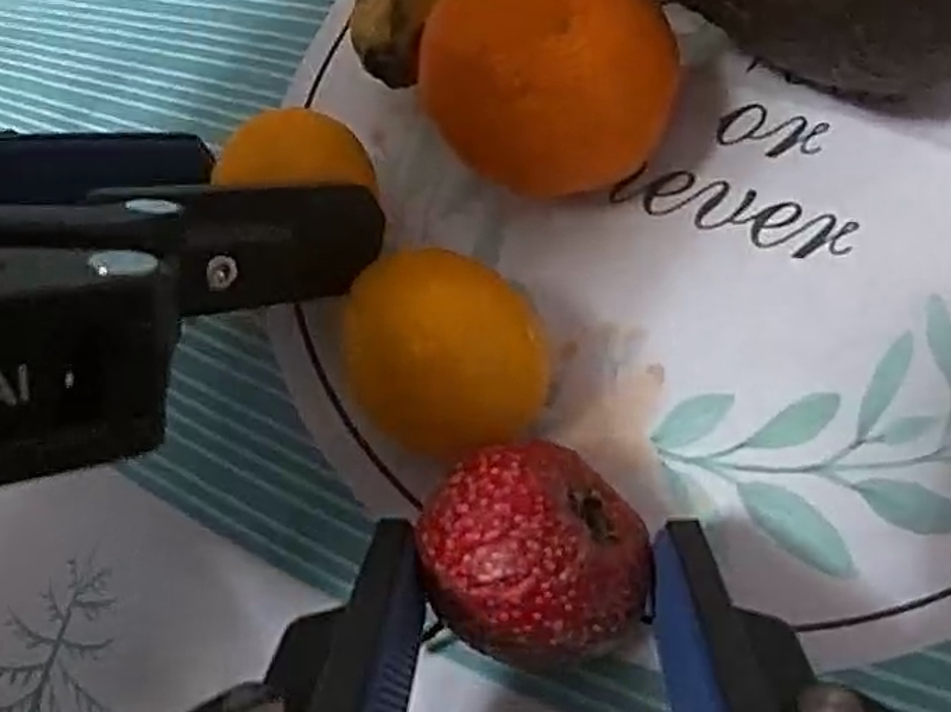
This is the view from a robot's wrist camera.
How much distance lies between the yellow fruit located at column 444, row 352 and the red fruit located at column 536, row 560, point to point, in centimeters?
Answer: 3.5 centimeters
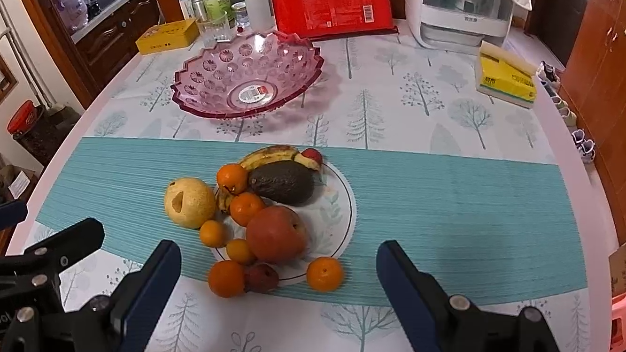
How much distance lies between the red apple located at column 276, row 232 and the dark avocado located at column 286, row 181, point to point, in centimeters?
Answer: 6.9 centimeters
